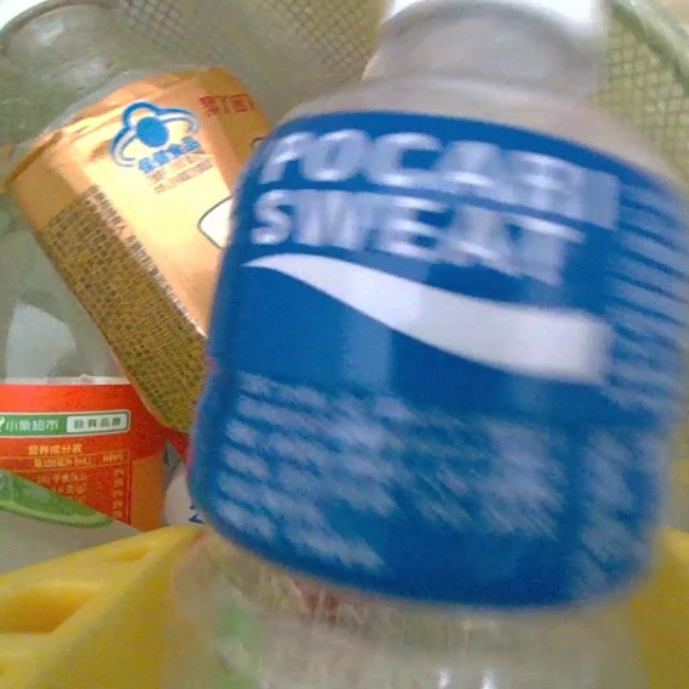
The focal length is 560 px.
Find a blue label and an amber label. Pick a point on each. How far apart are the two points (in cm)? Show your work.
Blue label: at (438, 415), depth: about 6.1 cm
Amber label: at (119, 193), depth: about 12.1 cm
Difference across the image: about 7.8 cm
Depth difference = 12.1 - 6.1 = 6.0 cm
Total distance = sqrt(difference across the image^2 + depth difference^2) = sqrt(7.8^2 + 6.0^2) = 9.8 cm
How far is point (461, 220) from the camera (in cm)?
6.3
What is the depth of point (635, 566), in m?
0.07
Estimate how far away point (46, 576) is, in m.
0.07
